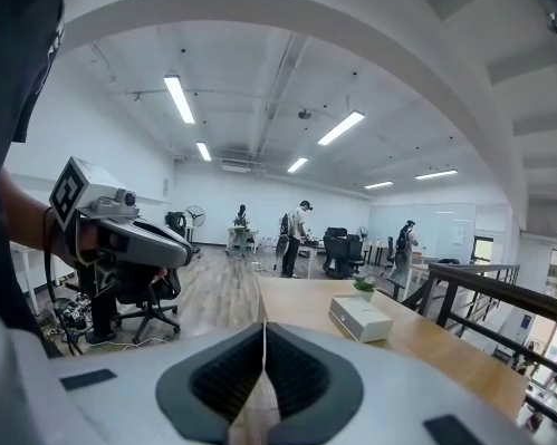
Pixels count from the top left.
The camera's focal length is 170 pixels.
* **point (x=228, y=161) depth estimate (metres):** 5.46
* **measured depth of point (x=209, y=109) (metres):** 3.25
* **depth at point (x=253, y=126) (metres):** 3.90
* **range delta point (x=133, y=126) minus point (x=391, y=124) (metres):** -0.67
